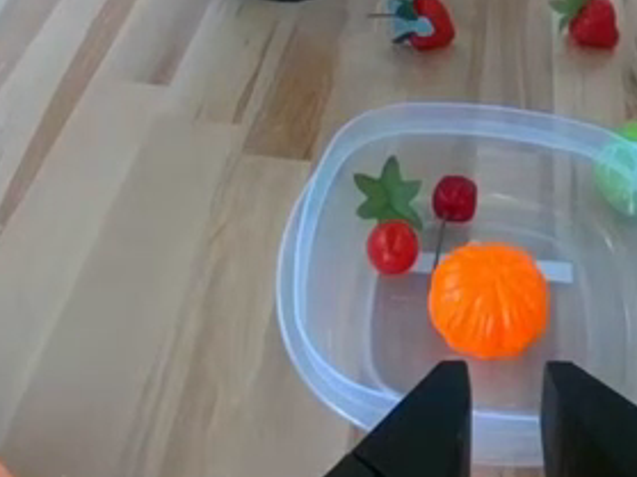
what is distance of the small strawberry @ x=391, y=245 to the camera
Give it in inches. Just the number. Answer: 13.5
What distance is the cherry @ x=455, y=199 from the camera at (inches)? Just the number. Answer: 14.1
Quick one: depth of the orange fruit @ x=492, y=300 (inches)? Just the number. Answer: 11.9
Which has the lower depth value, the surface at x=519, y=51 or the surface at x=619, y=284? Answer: surface at x=619, y=284
